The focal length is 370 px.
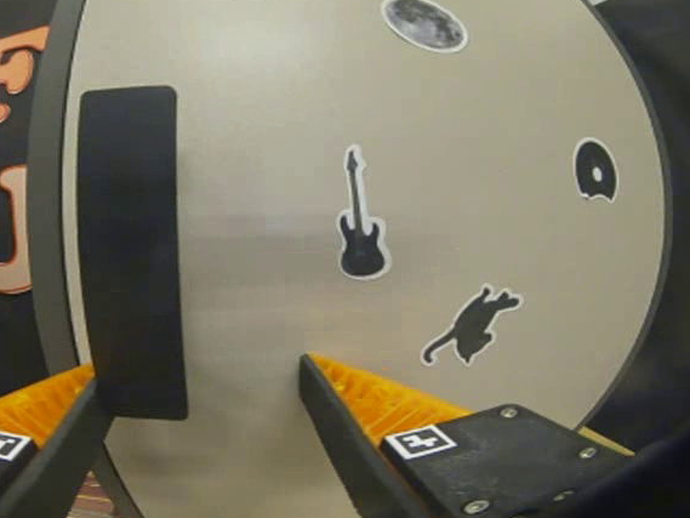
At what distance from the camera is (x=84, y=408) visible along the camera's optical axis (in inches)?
3.45

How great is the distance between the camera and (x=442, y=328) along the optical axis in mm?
196

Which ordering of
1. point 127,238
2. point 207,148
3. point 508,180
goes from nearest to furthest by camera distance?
point 127,238
point 207,148
point 508,180

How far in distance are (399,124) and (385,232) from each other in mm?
63

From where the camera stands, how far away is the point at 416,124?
0.18m

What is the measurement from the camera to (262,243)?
0.16m

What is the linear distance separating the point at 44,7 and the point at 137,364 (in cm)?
75.3

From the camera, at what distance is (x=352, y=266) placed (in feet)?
0.58

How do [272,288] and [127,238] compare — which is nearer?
[127,238]

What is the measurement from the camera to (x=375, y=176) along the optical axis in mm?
175

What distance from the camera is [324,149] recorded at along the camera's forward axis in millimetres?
166

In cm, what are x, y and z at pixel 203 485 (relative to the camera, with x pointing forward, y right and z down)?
(16.7, -6.6, 15.8)

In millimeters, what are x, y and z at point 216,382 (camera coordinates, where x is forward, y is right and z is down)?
(162, -58, 69)

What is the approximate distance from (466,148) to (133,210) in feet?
0.57

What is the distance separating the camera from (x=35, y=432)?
0.07 metres

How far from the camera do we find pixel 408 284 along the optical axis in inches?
7.32

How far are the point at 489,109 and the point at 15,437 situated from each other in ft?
0.92

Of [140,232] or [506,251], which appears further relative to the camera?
[506,251]

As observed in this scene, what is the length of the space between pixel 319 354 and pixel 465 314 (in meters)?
0.09

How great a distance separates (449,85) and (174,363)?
214 mm

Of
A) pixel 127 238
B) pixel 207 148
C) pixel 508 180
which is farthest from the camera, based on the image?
pixel 508 180

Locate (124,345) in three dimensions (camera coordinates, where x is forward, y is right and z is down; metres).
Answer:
(0.104, -0.071, 0.035)

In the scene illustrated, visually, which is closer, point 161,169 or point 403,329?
point 161,169
